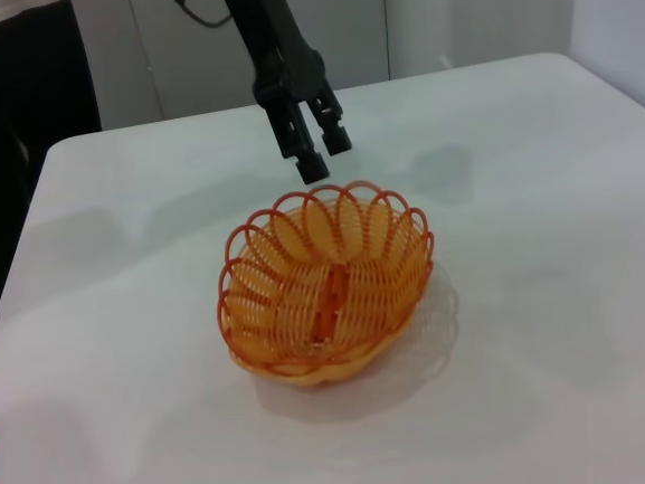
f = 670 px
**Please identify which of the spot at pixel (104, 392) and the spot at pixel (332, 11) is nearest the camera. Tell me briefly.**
The spot at pixel (104, 392) is closer to the camera.

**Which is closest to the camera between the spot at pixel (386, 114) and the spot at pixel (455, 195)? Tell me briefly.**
The spot at pixel (455, 195) is closer.

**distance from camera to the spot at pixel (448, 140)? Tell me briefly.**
Depth: 66.9 cm.

